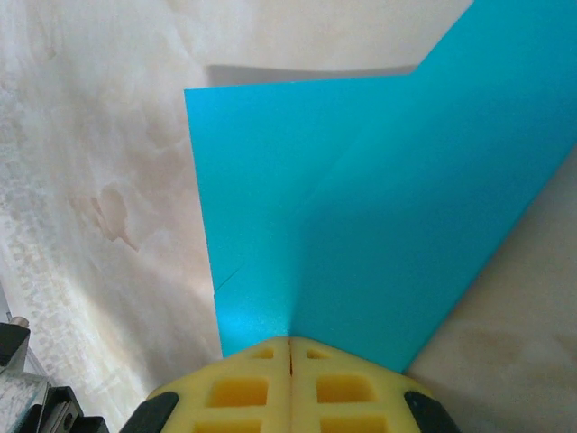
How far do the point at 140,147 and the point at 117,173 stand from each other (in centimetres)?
2.6

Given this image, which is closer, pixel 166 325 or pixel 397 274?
pixel 397 274

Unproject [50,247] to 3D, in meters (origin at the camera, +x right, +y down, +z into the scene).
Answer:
(-0.175, 0.020, 0.258)

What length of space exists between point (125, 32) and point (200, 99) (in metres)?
0.054

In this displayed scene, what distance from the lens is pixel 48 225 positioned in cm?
24.7

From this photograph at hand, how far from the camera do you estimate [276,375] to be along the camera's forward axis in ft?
0.229

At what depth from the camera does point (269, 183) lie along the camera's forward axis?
7.7 cm

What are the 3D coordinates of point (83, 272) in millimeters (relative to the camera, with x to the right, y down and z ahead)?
(-125, 32, 215)

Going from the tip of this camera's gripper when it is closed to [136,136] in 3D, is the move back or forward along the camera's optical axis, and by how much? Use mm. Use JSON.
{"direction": "forward", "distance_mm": 30}

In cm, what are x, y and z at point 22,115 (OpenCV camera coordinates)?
(-16.5, -6.5, 21.8)

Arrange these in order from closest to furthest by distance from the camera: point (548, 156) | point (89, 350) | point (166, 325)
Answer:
point (548, 156), point (166, 325), point (89, 350)

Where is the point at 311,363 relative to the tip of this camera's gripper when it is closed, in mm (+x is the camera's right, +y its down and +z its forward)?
(4, -5, -19)

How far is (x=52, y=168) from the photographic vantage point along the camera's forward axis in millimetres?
202

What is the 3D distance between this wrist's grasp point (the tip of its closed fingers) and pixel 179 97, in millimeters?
77

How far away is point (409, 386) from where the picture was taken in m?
0.066

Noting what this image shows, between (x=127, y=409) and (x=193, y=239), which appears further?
(x=127, y=409)

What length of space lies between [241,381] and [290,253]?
0.092 ft

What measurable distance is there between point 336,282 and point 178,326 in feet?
0.298

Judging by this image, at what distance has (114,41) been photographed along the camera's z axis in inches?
4.60

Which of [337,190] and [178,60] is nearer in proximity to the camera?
[337,190]

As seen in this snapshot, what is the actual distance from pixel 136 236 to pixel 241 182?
0.084 metres

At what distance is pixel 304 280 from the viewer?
7.9 centimetres

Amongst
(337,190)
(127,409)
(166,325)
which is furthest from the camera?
(127,409)

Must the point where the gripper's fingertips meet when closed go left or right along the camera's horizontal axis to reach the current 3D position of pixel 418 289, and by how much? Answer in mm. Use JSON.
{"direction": "right", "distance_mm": 22}

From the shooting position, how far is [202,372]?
2.83 inches

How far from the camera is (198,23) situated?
86mm

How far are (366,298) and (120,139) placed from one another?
0.110 m
